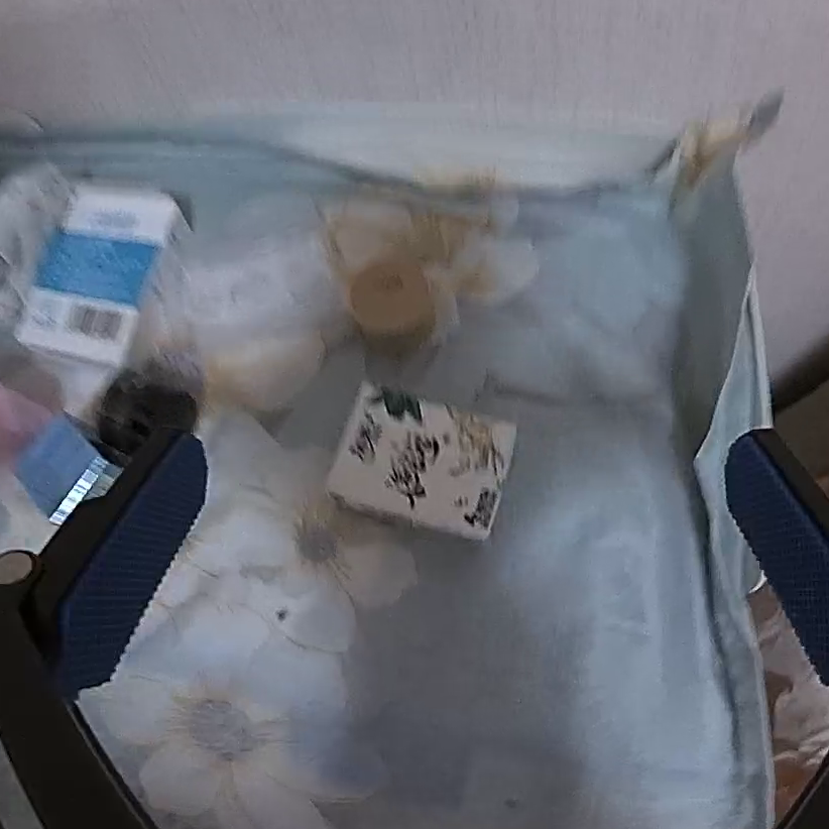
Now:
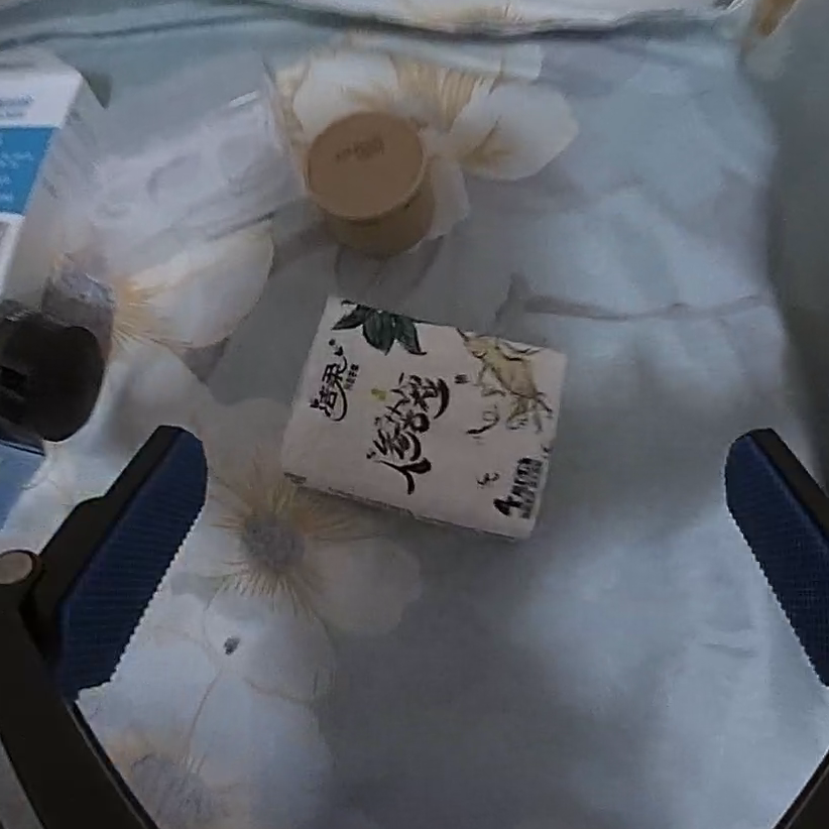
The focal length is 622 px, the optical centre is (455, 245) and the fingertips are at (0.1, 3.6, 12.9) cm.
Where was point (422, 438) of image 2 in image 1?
[420, 474]
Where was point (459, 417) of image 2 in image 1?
[444, 462]
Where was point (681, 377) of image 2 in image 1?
[598, 444]
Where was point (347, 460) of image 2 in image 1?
[372, 487]
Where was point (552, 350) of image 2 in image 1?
[507, 422]
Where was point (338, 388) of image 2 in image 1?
[368, 441]
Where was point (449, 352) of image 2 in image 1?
[439, 420]
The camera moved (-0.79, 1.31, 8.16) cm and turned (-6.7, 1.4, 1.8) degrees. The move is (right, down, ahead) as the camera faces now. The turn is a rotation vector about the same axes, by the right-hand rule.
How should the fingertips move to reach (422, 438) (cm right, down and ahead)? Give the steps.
In image 1: (420, 474)
Lens distortion: too large to triangulate
Depth ~ 13.7 cm
Right of the camera ~ -0.8 cm
Down from the camera ~ 4.4 cm
Offset = (right, down, depth) - fingertips = (-0.8, 4.4, 13.7) - (0.1, 3.6, 12.9) = (-0.9, 0.8, 0.8) cm
Would closing now pinch that exact spot? maybe
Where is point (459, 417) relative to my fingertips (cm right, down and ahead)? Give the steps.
In image 1: (444, 462)
Lens distortion: too large to triangulate
Depth ~ 13.9 cm
Right of the camera = (x - centre x) * depth / focal length = (459 - 455) * 13.9 / 622 = 0.1 cm
Down from the camera = (y - centre y) * depth / focal length = (417 - 245) * 13.9 / 622 = 3.8 cm
Offset = (right, down, depth) - fingertips = (0.1, 3.8, 13.9) - (0.1, 3.6, 12.9) = (0.0, 0.2, 1.0) cm
Would closing now pinch that exact spot? maybe
